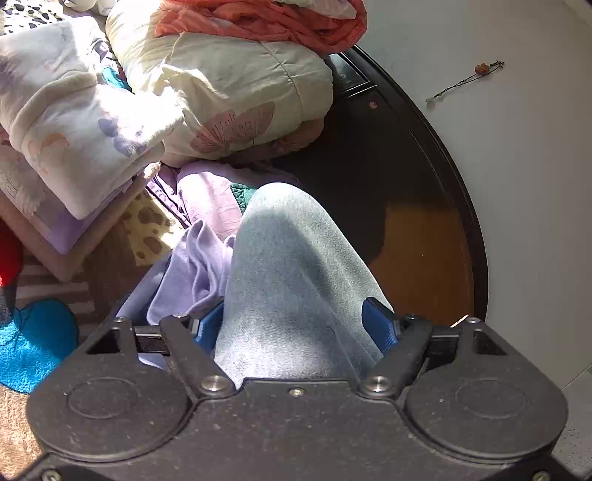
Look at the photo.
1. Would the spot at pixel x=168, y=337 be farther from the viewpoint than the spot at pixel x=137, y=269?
No.
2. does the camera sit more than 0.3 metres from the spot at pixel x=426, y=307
Yes.
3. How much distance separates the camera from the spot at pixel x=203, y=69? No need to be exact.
0.42 metres.
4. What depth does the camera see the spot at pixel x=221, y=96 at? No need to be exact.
0.45 metres.
